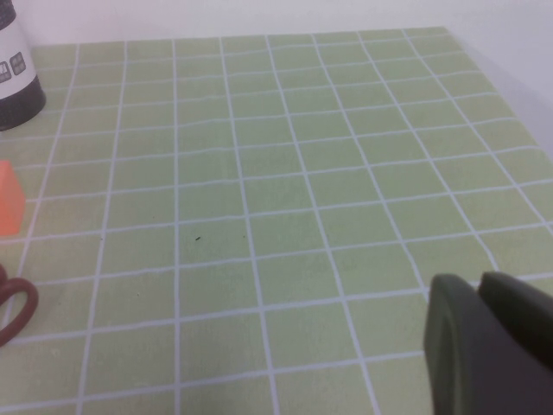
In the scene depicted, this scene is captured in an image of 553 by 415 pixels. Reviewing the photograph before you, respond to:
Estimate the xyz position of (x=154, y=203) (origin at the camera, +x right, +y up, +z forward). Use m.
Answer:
(-0.087, 0.007, 0.396)

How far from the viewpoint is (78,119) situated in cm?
48.0

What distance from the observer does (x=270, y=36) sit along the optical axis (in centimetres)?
60.2

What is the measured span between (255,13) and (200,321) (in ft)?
1.291

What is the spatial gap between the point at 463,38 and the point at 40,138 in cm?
49.1

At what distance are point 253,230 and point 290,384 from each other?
0.410 feet

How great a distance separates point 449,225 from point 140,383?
0.245 m

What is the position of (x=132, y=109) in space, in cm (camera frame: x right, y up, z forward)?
(-13.0, 9.9, 49.9)

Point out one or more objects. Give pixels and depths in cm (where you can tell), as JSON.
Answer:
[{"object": "orange block", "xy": [7, 199]}, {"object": "scissors handle", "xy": [13, 306], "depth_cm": 31.3}]

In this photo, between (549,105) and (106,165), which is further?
(549,105)

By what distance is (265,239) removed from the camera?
1.214 ft

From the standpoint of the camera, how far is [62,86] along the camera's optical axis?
20.56 inches

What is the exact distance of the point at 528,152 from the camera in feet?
1.532

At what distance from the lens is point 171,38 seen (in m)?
0.588

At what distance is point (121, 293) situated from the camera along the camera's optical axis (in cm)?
32.7

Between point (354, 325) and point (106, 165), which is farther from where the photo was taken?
point (106, 165)

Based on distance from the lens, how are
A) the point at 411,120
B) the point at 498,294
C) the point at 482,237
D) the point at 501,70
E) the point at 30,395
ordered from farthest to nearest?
the point at 501,70
the point at 411,120
the point at 482,237
the point at 30,395
the point at 498,294

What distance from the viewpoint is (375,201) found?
0.406m
